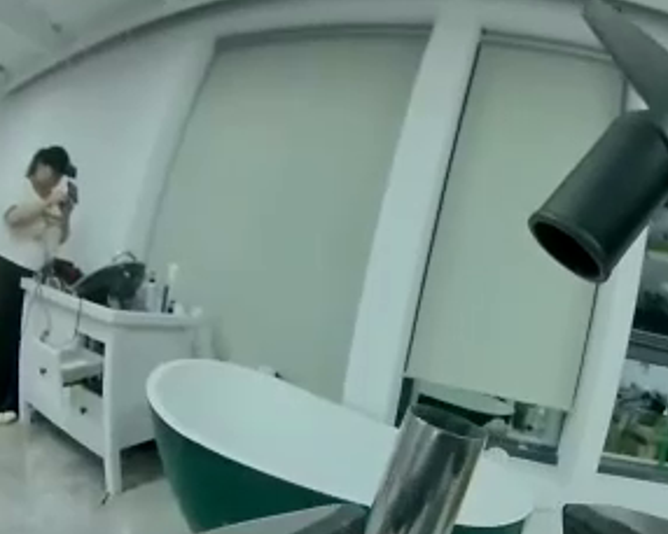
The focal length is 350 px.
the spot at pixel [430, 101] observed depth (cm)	156.2
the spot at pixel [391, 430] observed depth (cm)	126.1
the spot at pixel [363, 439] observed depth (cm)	123.1
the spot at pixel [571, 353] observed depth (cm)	121.7
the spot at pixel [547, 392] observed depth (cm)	123.2
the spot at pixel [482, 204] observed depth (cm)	151.6
